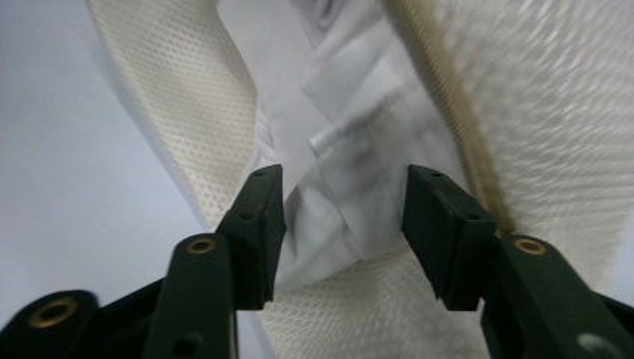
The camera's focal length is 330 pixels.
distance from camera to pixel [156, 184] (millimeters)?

Roughly 162 mm.

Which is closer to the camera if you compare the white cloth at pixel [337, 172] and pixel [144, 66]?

The white cloth at pixel [337, 172].

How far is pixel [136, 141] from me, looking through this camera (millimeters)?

Roughly 169 mm.

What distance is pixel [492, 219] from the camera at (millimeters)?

Roughly 71 mm.

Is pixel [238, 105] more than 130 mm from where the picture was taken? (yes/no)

Yes.

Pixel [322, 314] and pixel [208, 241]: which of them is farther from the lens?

Pixel [322, 314].

